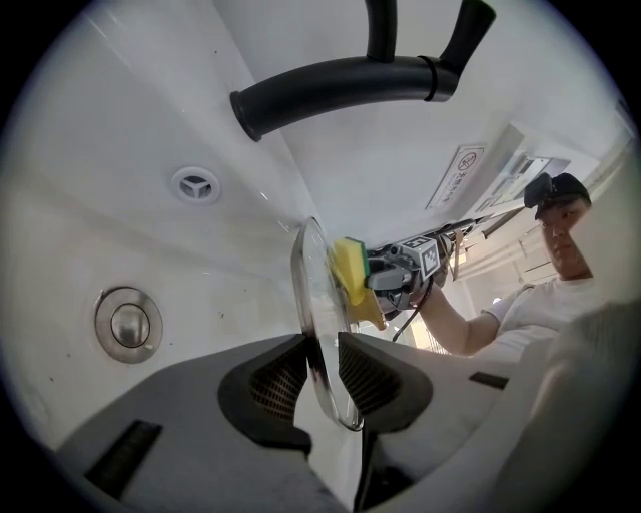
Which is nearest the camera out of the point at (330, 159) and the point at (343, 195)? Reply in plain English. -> The point at (330, 159) is closer to the camera.
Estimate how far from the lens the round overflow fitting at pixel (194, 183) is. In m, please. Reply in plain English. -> Depth: 0.073 m.
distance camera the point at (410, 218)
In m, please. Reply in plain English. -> Roughly 0.498 m from the viewpoint.
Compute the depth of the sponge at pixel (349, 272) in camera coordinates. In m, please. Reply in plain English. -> 0.248 m.
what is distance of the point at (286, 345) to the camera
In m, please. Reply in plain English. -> I'd estimate 0.081 m.
